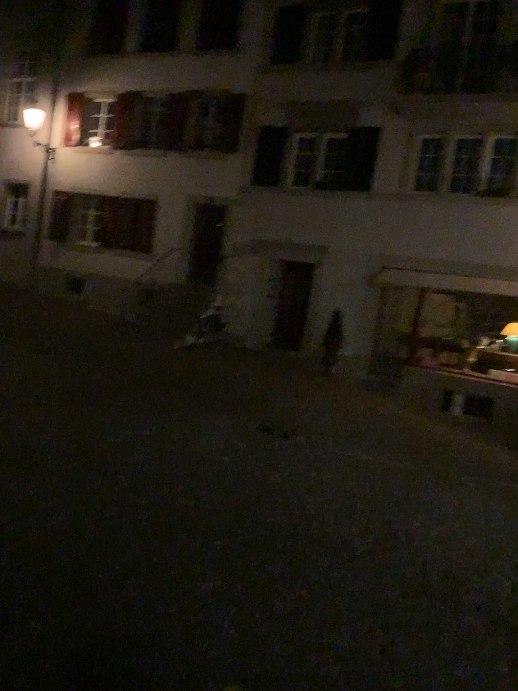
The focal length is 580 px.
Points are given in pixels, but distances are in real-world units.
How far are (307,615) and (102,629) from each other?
1.12 m

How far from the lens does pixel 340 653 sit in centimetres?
284

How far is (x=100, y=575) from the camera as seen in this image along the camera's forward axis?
3.03 meters

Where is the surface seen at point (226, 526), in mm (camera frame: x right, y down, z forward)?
(-221, 1326, 4051)

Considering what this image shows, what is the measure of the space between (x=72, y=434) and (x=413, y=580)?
297cm

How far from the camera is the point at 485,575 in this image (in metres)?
4.28

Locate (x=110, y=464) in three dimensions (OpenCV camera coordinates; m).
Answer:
(-1.19, 1.02, 4.65)

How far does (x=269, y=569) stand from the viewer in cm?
355

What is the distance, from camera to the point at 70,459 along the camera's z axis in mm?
4500

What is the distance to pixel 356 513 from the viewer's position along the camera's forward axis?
4922 millimetres

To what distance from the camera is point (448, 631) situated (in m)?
3.28

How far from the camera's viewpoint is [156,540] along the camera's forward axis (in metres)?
3.60

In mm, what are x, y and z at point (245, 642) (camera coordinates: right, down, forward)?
(-60, 1462, 2764)

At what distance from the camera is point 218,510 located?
4.29m
